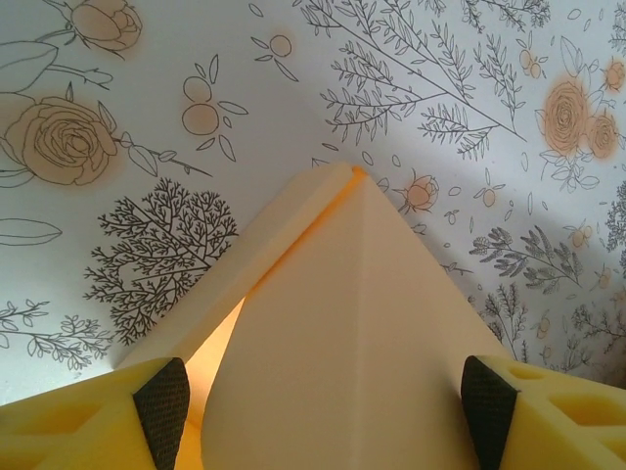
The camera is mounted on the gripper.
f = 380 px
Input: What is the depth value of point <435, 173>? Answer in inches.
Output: 7.3 in
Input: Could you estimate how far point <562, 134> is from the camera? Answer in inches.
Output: 8.9 in
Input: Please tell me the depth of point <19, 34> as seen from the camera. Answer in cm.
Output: 11.0 cm
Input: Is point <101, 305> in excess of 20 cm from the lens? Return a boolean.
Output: False
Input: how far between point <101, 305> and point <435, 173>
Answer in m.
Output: 0.153 m
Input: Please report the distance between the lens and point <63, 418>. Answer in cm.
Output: 7.1 cm
